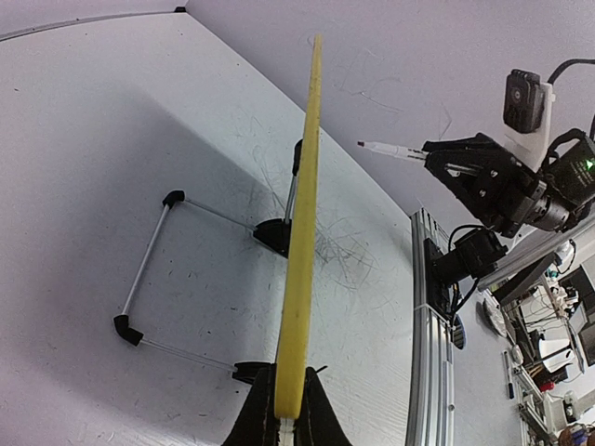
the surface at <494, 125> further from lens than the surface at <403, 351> Yes
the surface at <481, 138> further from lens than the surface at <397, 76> No
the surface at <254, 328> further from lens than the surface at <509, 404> No
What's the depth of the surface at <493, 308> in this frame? I'd estimate 30.0 inches.
